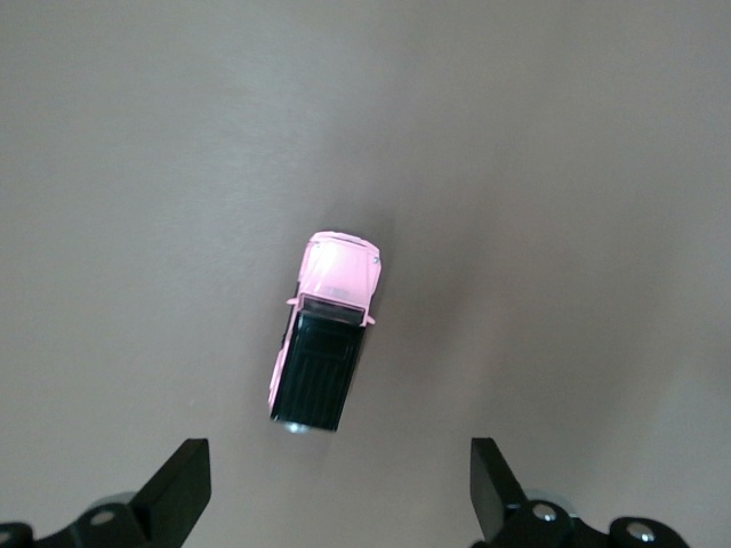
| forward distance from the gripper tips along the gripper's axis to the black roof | 4 inches. |
